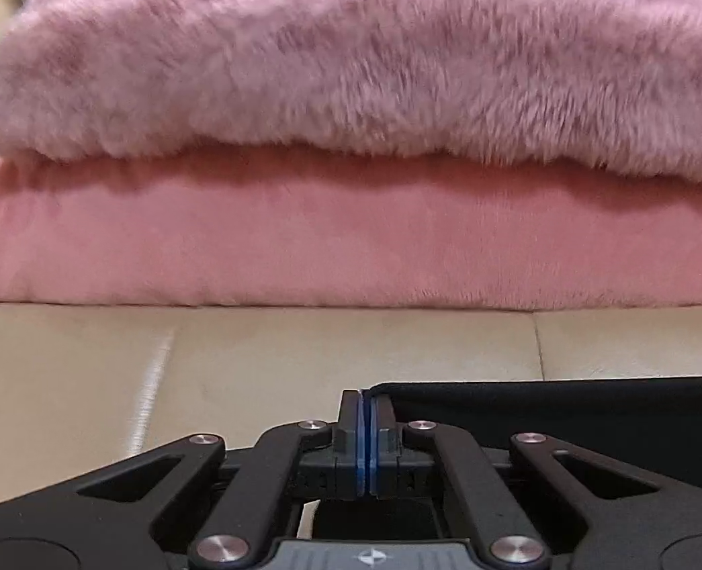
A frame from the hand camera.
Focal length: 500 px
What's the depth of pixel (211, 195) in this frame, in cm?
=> About 28 cm.
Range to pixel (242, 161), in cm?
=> About 28 cm.
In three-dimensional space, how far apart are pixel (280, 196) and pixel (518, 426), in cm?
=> About 17 cm.
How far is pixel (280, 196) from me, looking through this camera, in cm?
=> About 27 cm.
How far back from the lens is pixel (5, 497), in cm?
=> About 21 cm.
